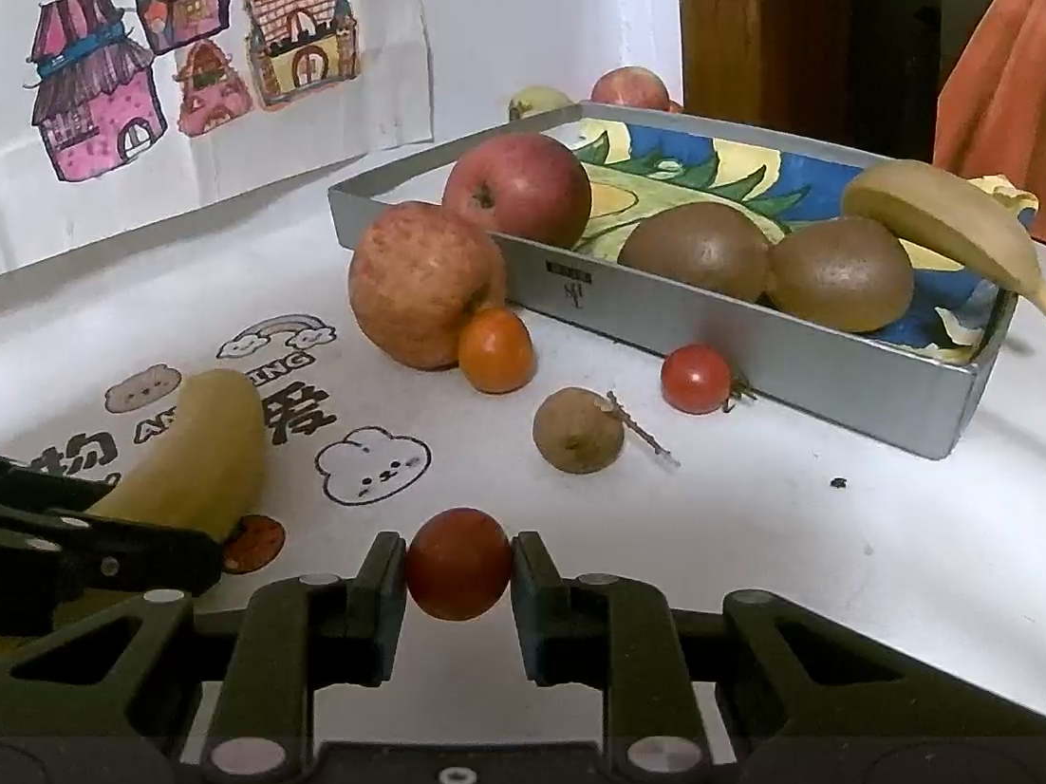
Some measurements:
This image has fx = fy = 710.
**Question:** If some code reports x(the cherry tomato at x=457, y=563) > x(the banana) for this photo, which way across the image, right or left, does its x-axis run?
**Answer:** left

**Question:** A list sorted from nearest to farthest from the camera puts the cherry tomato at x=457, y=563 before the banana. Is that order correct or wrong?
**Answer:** correct

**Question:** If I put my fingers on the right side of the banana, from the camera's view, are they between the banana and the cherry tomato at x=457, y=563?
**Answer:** no

